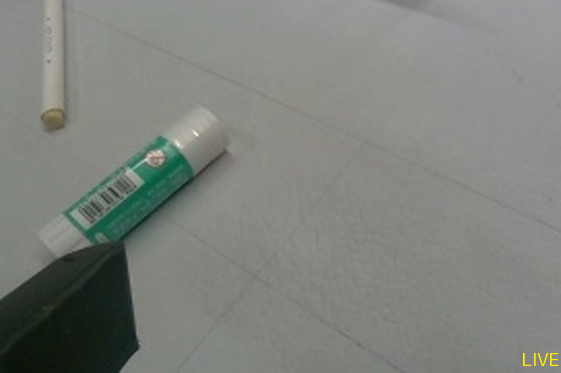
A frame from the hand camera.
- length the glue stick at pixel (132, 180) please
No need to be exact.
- 97 mm
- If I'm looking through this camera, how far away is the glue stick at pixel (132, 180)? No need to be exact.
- 204 mm
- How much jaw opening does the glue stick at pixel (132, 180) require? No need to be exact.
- 23 mm
